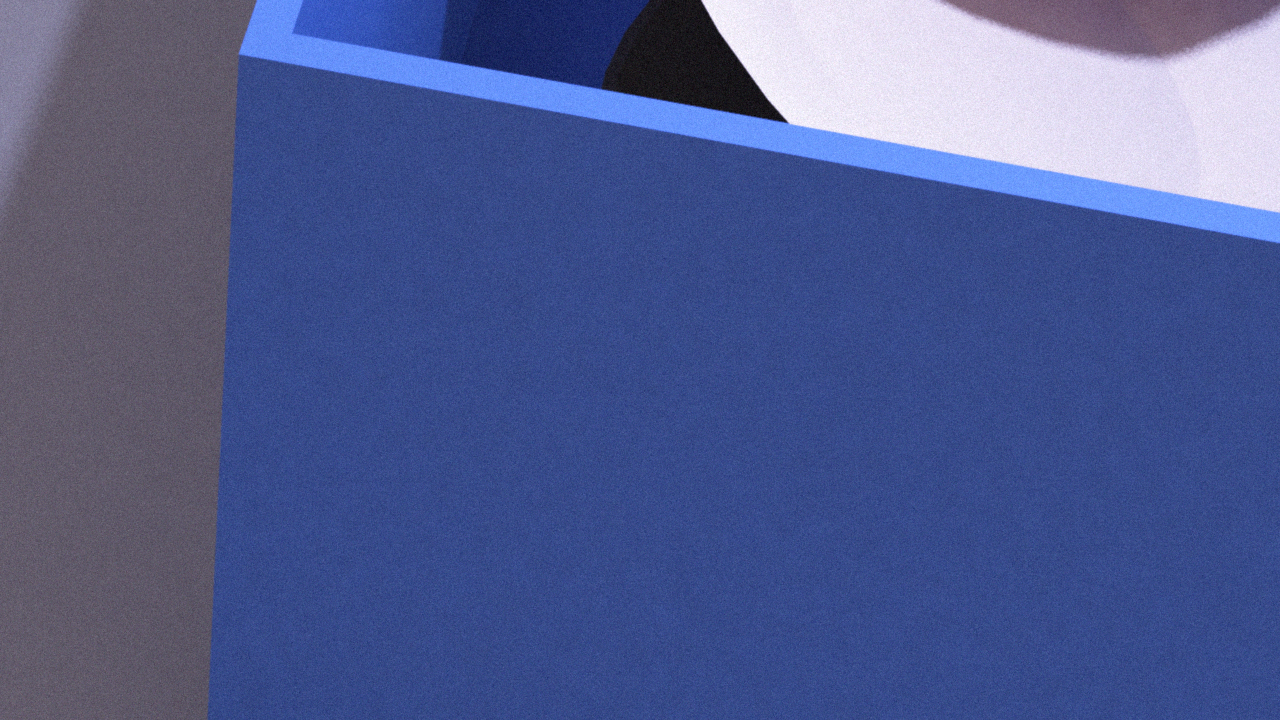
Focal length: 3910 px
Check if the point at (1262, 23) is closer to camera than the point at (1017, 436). No.
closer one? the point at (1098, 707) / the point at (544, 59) Measured from the camera, the closer of the point at (1098, 707) and the point at (544, 59) is the point at (1098, 707).
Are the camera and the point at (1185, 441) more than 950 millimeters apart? No.
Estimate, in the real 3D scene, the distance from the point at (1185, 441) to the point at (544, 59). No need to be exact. The point at (1185, 441) and the point at (544, 59) sit about 340 millimeters from each other.
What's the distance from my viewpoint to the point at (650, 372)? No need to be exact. The range from the camera to the point at (650, 372) is 669 millimeters.
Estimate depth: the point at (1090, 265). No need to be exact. The estimated depth of the point at (1090, 265) from the camera is 636 millimeters.
